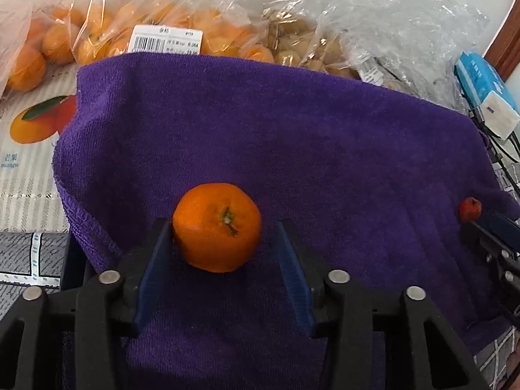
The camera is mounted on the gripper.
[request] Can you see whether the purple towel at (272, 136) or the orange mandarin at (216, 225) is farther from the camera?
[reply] The purple towel is further.
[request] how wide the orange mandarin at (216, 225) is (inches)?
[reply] 1.5 inches
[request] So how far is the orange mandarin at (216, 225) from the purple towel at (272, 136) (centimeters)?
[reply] 9.2 centimeters or so.
